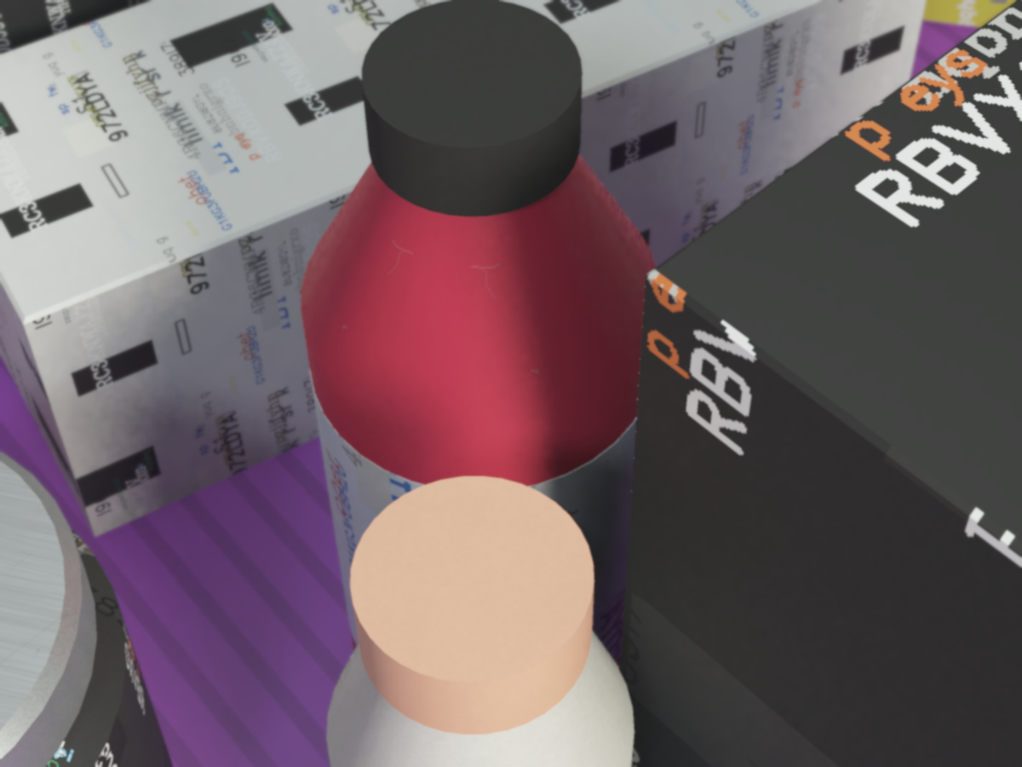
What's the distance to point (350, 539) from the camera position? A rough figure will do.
12 in

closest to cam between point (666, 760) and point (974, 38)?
point (974, 38)

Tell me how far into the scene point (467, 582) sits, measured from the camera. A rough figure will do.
9 in

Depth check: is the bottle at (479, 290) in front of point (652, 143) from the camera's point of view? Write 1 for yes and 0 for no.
1

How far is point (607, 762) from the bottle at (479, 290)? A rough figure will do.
3 in

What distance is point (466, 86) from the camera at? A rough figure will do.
10 in

